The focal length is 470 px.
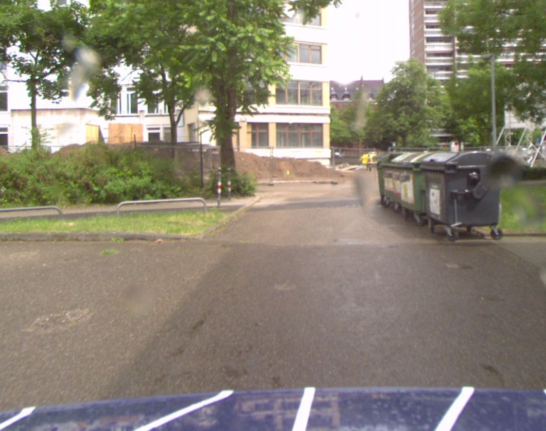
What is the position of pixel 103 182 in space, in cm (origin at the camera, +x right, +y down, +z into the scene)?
(-492, -104, 1435)

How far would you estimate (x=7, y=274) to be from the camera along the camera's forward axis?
689 centimetres

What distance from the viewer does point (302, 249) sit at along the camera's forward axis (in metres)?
8.64

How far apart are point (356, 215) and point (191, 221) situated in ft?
16.5

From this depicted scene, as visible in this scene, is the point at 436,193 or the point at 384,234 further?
the point at 384,234

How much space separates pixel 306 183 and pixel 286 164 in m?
8.35

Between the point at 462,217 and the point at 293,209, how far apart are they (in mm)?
6727

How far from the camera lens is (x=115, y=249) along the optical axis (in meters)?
8.22

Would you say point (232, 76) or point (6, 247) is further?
point (232, 76)

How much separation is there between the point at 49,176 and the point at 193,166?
14.2m

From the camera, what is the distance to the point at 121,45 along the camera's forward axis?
1526 centimetres

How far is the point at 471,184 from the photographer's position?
7.01 metres

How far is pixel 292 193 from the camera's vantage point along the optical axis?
1954 centimetres

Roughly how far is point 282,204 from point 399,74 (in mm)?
45303

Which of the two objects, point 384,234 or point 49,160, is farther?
point 49,160

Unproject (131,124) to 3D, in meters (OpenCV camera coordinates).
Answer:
(-13.93, -9.29, 47.74)

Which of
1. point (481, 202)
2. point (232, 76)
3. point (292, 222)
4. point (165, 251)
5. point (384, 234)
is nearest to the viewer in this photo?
point (481, 202)

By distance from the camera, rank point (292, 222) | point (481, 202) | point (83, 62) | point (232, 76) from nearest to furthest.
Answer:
point (481, 202)
point (292, 222)
point (232, 76)
point (83, 62)

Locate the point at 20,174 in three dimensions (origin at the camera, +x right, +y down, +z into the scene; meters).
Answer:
(-6.93, -1.22, 13.69)

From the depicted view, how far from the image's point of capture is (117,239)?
863 cm

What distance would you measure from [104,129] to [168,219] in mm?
40611

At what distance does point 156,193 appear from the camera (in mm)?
14570

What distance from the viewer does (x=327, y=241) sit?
935cm
